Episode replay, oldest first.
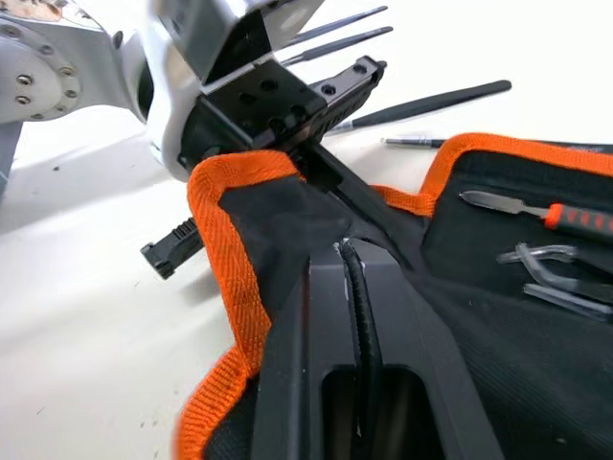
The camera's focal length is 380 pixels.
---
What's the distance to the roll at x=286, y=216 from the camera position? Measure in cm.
12.1 centimetres, roughly.
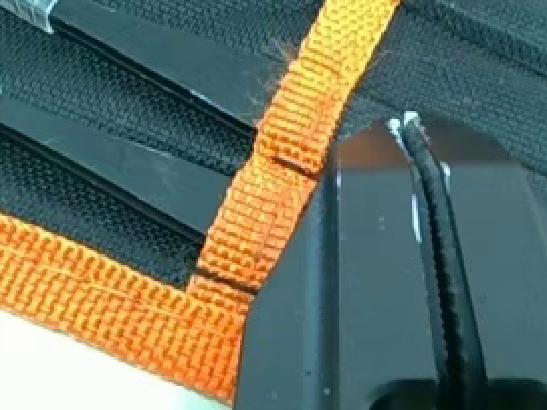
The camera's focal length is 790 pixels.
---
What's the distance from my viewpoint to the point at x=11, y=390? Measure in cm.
Looks like 9.5 centimetres.
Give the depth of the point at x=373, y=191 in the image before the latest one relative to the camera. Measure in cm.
It's roughly 14.9 centimetres from the lens.
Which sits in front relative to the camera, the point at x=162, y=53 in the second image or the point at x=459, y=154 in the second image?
I'd say the point at x=459, y=154 in the second image.
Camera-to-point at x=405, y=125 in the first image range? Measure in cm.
The depth is 21.9 centimetres.
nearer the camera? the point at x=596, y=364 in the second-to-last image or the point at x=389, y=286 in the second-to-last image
The point at x=389, y=286 in the second-to-last image, I think.
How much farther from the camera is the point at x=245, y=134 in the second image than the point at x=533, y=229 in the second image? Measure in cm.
Depth difference is 3.8 centimetres.
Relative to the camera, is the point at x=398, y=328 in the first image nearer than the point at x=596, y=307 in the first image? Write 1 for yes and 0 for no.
1
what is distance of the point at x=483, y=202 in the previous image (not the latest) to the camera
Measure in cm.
It's roughly 15.9 centimetres from the lens.
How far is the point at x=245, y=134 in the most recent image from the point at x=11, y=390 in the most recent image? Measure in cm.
Roughly 4.1 centimetres in a straight line.
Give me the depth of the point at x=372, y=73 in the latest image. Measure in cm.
Its depth is about 11.3 centimetres.
